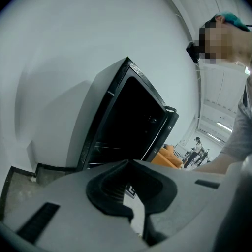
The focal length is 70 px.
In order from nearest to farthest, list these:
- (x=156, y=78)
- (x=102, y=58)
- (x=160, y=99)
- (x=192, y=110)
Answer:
(x=160, y=99) → (x=102, y=58) → (x=156, y=78) → (x=192, y=110)

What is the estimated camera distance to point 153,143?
1.391 ft

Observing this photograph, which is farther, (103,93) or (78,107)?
(78,107)

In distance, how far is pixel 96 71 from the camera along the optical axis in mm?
430

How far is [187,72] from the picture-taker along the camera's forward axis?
968mm

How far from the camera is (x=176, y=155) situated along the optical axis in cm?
206.9

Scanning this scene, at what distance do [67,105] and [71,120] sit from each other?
0.121 meters

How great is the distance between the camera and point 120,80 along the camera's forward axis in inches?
6.98

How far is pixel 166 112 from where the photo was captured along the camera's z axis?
0.389 metres

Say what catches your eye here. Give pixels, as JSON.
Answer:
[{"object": "fridge", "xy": [134, 118]}]

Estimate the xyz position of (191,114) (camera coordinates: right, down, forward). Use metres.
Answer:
(2.258, -0.415, 2.027)

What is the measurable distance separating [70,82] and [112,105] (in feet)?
1.437

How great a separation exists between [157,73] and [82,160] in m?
0.961

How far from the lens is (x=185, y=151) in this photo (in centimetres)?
230.0

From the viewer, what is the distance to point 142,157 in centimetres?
44.6

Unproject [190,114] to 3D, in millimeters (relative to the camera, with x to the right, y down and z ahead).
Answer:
(2099, -363, 1953)

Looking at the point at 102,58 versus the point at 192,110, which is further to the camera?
the point at 192,110

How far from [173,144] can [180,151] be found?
0.691 meters
